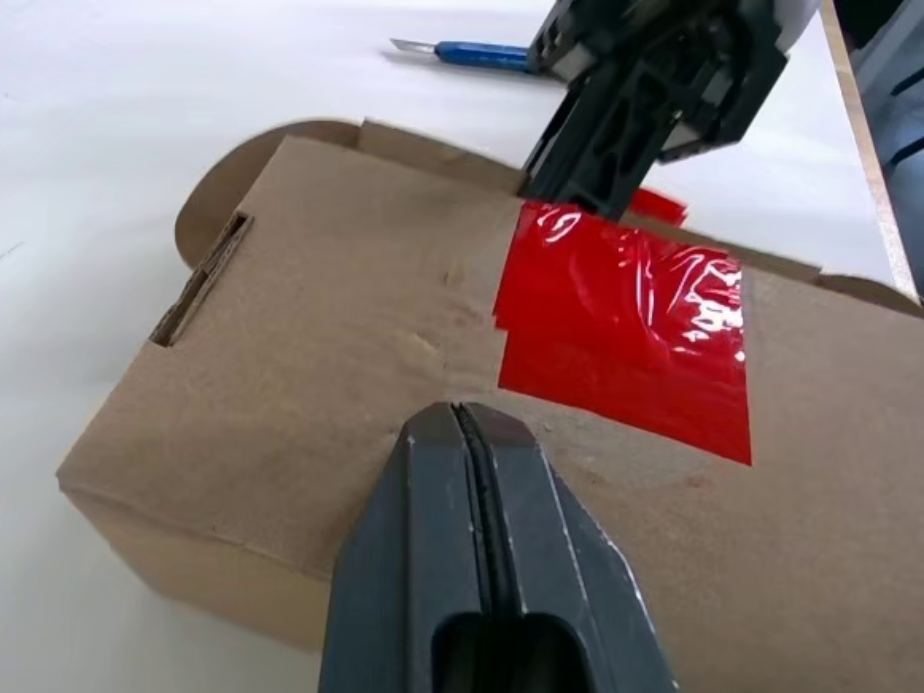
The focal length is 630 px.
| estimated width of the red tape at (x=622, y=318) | 4.8 cm. |
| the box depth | 11.4 cm. |
